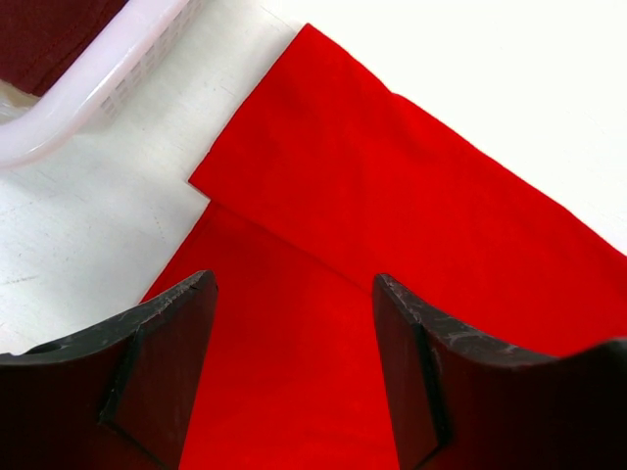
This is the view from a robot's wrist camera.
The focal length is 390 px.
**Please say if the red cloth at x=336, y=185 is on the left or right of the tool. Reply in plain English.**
Aligning the TCP with the red cloth at x=336, y=185 requires a shift to the right.

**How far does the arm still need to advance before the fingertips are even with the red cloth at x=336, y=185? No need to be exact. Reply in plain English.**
For the fingertips to be even with the red cloth at x=336, y=185, the arm must advance 10 cm.

